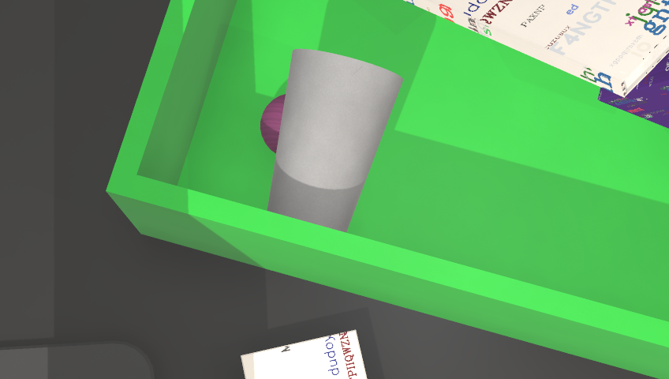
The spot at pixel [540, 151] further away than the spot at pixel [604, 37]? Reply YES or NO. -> YES
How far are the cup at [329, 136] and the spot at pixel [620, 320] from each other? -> approximately 19.5 cm
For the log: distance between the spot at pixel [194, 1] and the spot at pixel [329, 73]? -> approximately 8.9 cm
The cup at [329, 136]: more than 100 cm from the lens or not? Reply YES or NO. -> NO
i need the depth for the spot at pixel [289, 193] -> approximately 66.4 cm
